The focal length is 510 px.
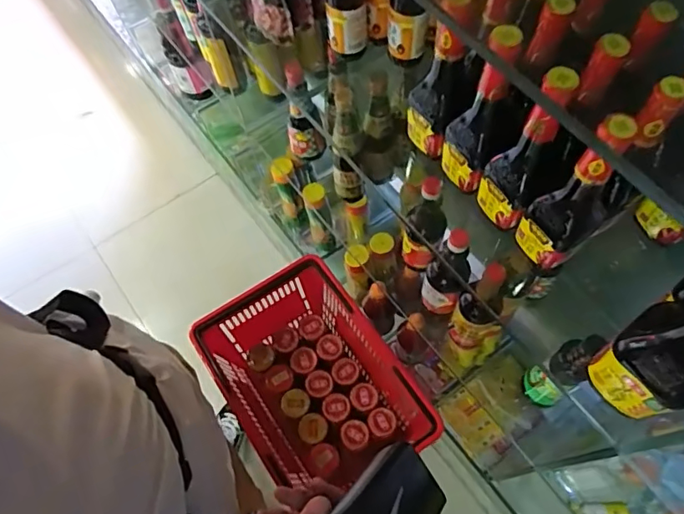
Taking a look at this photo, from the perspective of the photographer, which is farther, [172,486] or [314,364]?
[314,364]

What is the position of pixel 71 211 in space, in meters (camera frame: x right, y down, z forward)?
(-1.208, -0.201, 2.381)

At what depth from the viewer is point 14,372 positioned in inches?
13.53

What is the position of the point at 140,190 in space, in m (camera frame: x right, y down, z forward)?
(-0.901, -0.296, 2.376)

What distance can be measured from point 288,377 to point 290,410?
0.08m

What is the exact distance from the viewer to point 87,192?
2376 mm

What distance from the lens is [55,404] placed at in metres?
0.37

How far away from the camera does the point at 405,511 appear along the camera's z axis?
1.121 ft

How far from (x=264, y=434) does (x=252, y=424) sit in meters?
0.04

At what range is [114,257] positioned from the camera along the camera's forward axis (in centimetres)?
196.2

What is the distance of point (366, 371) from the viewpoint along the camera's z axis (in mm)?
1200

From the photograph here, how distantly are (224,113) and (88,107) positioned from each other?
74.7 cm

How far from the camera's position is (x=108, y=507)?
14.33 inches

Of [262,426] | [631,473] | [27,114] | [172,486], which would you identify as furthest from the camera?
[27,114]

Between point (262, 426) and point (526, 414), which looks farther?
point (526, 414)

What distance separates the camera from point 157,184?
236.9cm

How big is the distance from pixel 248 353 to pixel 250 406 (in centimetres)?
14.2

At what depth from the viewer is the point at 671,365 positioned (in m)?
0.43

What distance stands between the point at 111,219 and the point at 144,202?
17.6 centimetres

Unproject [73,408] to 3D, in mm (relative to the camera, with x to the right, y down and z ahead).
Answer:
(-199, 113, 387)

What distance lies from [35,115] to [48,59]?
9.37 inches

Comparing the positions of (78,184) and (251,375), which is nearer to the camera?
(251,375)

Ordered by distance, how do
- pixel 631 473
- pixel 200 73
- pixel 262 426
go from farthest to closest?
pixel 200 73 → pixel 262 426 → pixel 631 473
